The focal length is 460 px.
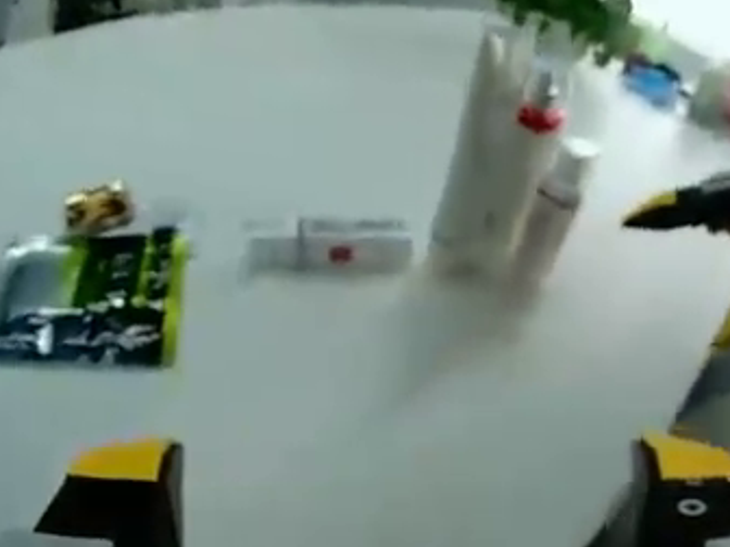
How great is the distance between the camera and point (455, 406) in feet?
0.88

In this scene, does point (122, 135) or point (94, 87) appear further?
point (94, 87)

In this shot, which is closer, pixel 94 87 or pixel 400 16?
pixel 94 87

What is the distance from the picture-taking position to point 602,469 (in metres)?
0.24

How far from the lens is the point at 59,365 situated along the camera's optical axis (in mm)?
240

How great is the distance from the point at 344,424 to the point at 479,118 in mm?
197

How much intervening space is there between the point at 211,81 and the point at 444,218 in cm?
45.7

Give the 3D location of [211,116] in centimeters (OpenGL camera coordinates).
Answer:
(-18.7, 18.4, -51.2)

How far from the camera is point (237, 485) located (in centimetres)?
21.3

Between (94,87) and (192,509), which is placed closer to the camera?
(192,509)

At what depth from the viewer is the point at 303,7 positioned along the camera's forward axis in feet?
3.63

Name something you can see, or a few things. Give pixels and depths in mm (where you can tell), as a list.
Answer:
- white table (353, 433): 246 mm
- green printed packet (90, 298): 279 mm
- tall white tube (474, 163): 288 mm
- red label (331, 244): 328 mm
- red band (539, 120)

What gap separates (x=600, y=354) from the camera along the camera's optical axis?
310mm

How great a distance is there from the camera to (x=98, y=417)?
0.22 m

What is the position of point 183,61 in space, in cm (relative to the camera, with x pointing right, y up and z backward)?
(-30.5, 33.7, -65.9)

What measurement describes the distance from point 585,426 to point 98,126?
1.859ft

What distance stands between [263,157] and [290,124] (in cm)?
8.6

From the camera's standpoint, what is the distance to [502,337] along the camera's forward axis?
31.3 centimetres
